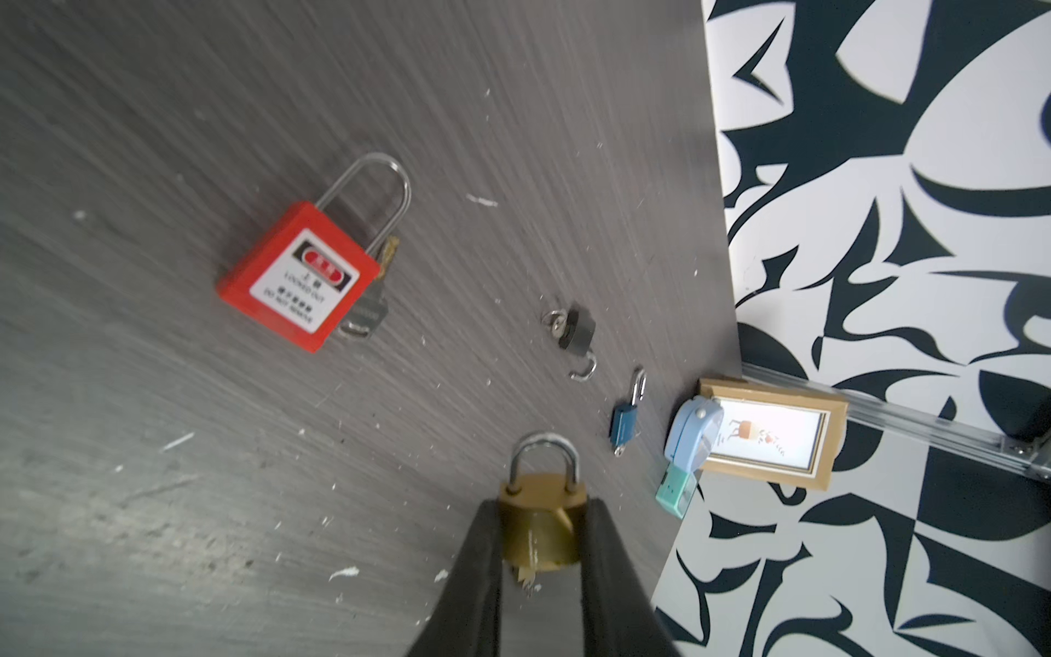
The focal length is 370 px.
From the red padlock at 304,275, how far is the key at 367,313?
about 0.042 m
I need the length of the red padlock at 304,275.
about 0.089 m
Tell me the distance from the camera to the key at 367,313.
about 0.186 m
